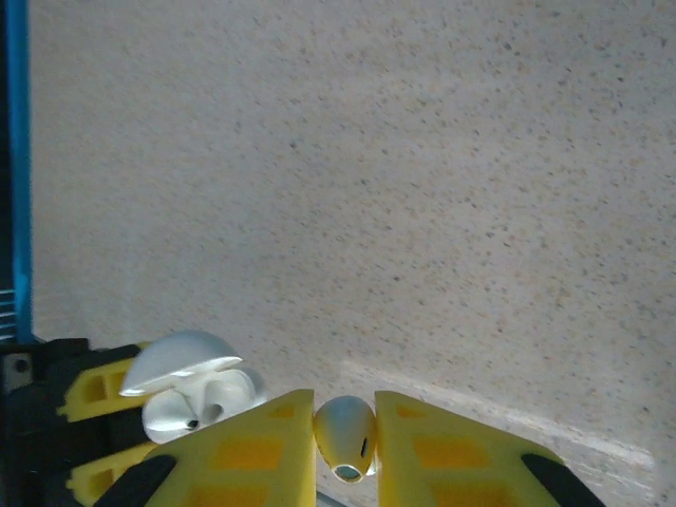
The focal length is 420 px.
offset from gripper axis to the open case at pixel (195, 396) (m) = left: 0.057; down: 0.046
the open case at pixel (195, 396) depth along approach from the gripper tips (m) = 0.051
